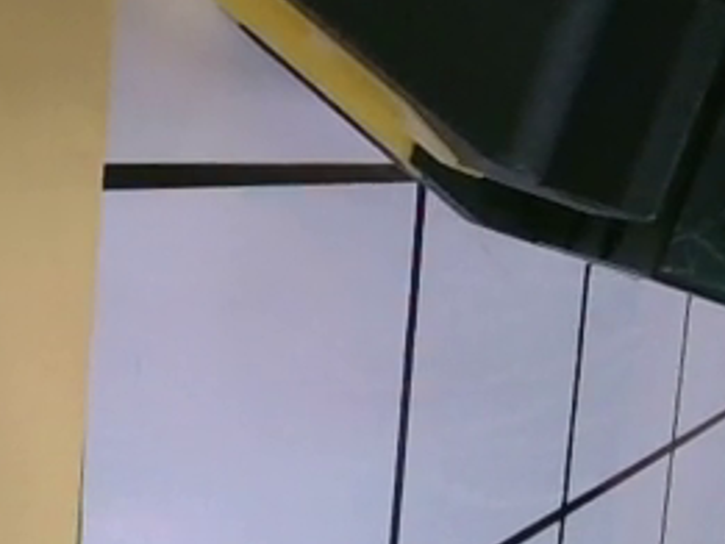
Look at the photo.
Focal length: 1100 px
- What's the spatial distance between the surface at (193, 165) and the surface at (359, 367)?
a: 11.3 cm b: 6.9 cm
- b
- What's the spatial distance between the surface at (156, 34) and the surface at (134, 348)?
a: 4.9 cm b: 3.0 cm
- a
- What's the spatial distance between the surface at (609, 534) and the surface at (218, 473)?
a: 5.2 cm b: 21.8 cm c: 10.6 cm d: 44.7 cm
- b
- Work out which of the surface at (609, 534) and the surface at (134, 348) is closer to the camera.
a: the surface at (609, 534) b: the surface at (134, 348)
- b
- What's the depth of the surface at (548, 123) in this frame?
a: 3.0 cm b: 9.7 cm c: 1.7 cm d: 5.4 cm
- b
